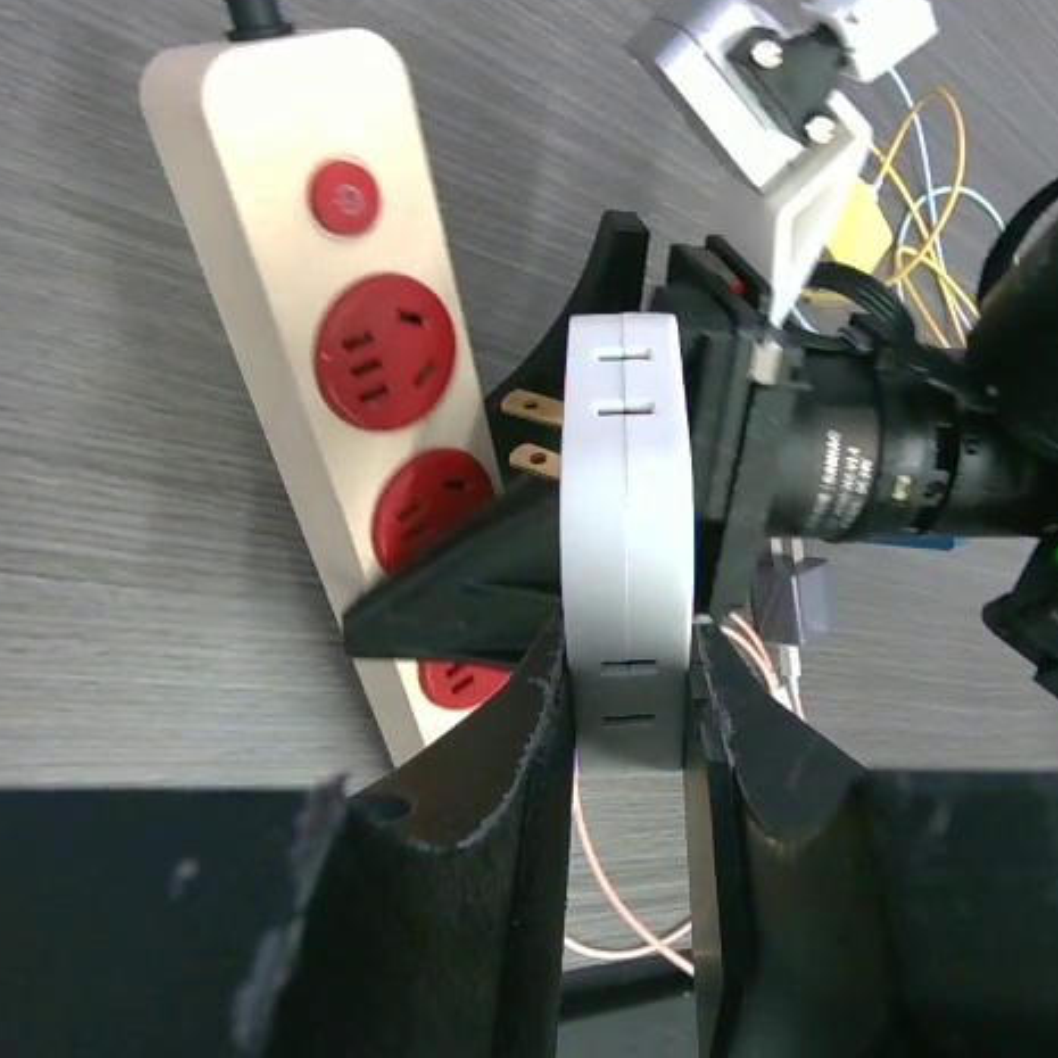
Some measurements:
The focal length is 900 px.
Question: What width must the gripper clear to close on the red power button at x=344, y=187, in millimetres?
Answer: 15 millimetres

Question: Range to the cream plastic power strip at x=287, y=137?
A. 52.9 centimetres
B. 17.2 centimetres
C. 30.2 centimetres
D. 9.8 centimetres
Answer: B. 17.2 centimetres

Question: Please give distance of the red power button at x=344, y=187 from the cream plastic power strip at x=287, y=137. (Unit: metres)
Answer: 0.015 metres

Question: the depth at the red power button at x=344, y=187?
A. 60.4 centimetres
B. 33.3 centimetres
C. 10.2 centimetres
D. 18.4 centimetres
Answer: D. 18.4 centimetres

